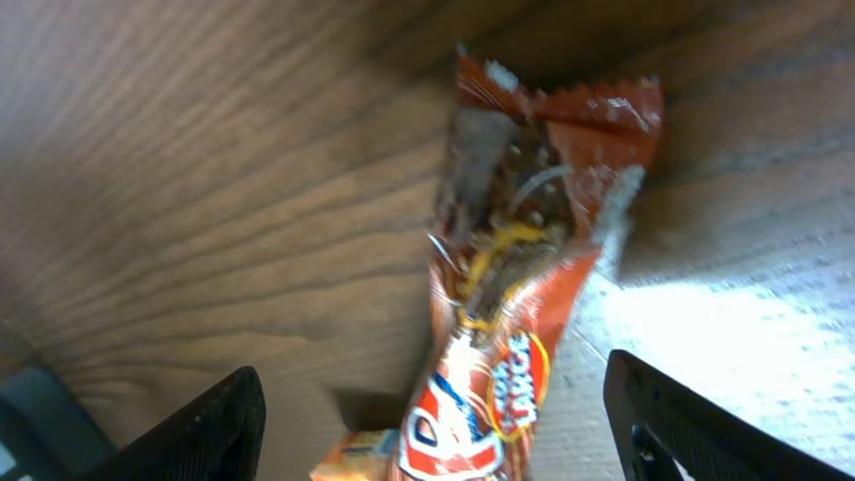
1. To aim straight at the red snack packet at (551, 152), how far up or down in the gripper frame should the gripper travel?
up 2.0 inches
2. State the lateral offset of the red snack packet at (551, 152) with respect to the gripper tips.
right 1.0 inches
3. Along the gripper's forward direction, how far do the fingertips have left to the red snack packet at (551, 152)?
approximately 0.6 inches
